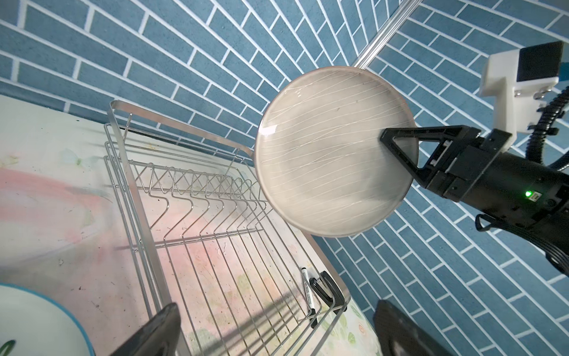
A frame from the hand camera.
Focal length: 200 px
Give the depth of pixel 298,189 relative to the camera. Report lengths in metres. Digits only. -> 0.259
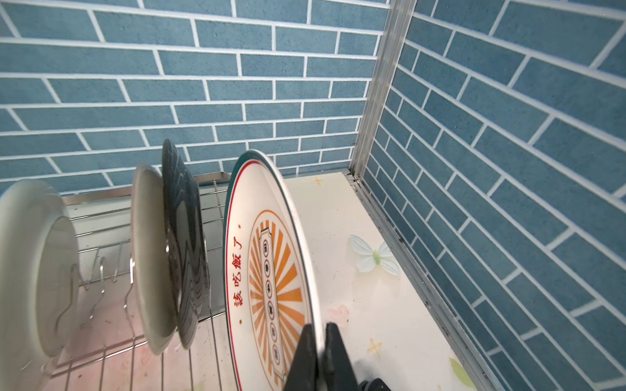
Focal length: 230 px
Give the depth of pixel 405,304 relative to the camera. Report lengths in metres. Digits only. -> 0.381
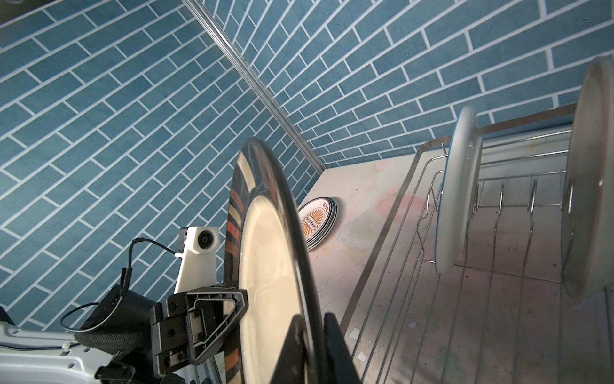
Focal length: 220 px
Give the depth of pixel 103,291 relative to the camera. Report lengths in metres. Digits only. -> 0.589
